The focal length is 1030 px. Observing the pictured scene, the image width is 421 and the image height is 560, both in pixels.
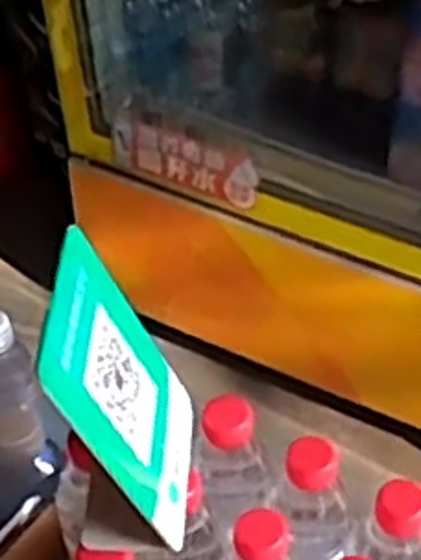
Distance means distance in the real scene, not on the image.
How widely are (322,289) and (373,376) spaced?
180mm

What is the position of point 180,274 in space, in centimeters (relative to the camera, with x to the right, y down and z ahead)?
(-5.2, -0.8, 183.0)

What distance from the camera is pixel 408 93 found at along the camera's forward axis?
5.276 ft

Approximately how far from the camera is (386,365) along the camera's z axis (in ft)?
5.49

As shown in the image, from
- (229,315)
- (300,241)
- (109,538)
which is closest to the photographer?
(109,538)

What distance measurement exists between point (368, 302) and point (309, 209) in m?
0.17

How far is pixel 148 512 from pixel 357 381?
1.21 m

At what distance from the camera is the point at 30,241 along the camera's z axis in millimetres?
2280

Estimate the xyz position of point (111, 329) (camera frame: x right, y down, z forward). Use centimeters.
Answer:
(-5.4, 2.8, 57.3)

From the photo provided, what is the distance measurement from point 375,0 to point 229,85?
2.784 feet

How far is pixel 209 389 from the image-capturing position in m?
1.97

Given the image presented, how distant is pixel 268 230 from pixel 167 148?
0.682 ft

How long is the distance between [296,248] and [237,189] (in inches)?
5.12

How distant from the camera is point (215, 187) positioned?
65.08 inches

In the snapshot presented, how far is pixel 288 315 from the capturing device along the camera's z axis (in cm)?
172.7

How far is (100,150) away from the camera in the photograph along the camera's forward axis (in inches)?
69.53

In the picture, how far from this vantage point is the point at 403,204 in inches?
62.69

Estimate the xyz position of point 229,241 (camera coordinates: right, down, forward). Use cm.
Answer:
(3.3, -6.2, 170.6)

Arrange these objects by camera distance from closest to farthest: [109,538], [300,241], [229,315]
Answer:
1. [109,538]
2. [300,241]
3. [229,315]

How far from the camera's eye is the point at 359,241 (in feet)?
5.18

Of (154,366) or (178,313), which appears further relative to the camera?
(178,313)

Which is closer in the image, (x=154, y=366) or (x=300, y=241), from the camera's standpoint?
(x=154, y=366)
